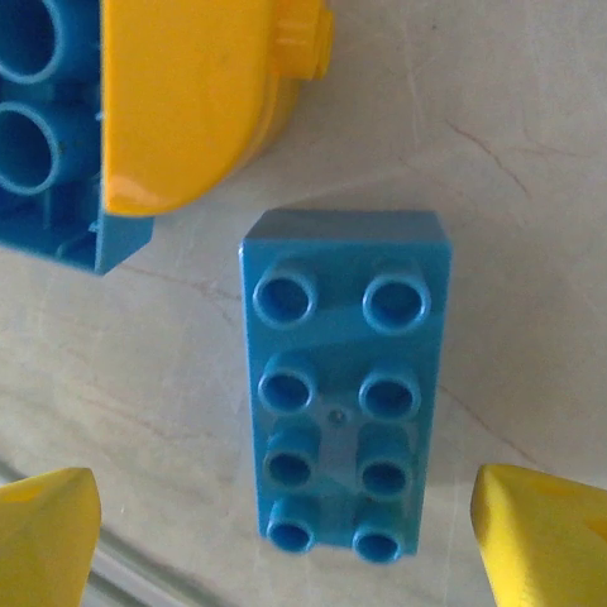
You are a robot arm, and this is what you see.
After applying np.flipud to the image, which would appear higher, the yellow-orange plastic brick located at (201, 76) or the blue plastic studded brick located at (345, 287)? Answer in JSON. -> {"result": "the blue plastic studded brick"}
Sliding the blue plastic studded brick located at (345, 287) straight sideways in the image until it meets the yellow-orange plastic brick located at (201, 76), which direction would it travel: right or left? Answer in JSON. -> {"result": "left"}
Counting pixel columns from the left edge, does the blue plastic studded brick located at (345, 287) sit in a higher-numbered column than the yellow-orange plastic brick located at (201, 76)? Answer in JSON. -> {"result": "yes"}
